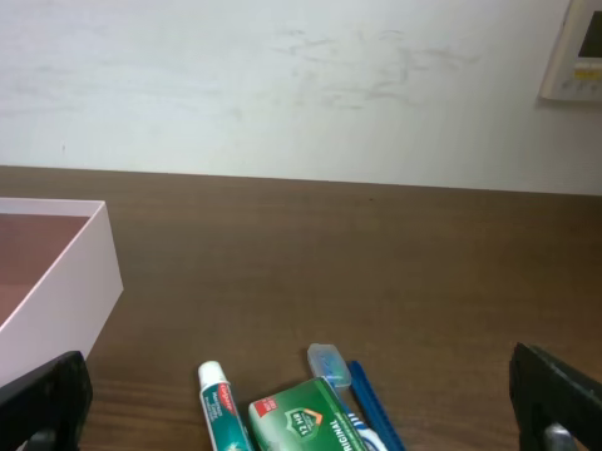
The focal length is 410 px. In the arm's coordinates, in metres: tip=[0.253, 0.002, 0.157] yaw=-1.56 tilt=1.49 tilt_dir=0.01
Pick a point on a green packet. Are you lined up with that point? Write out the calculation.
Green packet: at (297, 419)
Spot straight below the gripper: below the image
Error right in the image: about 0.013 m
Error up in the image: about 0.088 m
Image right, in the arm's axes = (cos(yaw), sin(yaw)) = (cos(-1.56), sin(-1.56)) = (0.011, -1.000)
Image up, in the arm's axes = (-sin(yaw), cos(yaw)) = (1.000, 0.011)
Move = error right * image right + error up * image up = 0.013 * (0.011, -1.000) + 0.088 * (1.000, 0.011) = (0.088, -0.012) m
Target = tip + move = (0.253, 0.002) + (0.088, -0.012) = (0.341, -0.010) m
Distance to move = sqrt(0.088^2 + (-0.012)^2) = 0.089 m
Lined up (within 0.02 m)? 0.089 >= 0.02, so no
